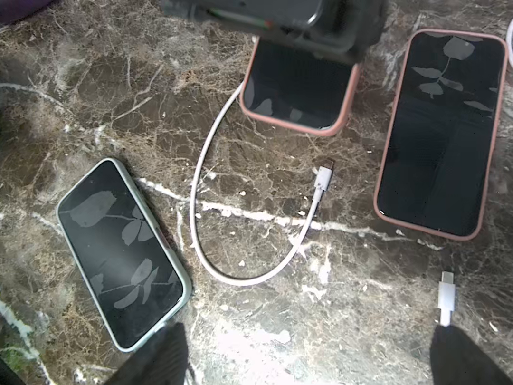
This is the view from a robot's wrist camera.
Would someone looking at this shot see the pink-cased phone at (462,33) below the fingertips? No.
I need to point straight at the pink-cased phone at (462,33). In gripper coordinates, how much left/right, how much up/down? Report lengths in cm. Move the gripper 12.4 centimeters right and 5.4 centimeters up.
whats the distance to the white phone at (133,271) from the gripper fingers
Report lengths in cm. That's about 23.0 centimeters.
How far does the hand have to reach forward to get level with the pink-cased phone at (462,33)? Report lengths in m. 0.207 meters more.
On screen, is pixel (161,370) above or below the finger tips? In the image, pixel (161,370) is below the finger tips.
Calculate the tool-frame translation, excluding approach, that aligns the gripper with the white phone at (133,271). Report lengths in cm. The in-plane displacement from the gripper axis to the white phone at (133,271) amounts to 14.5 centimeters left and 11.4 centimeters down.
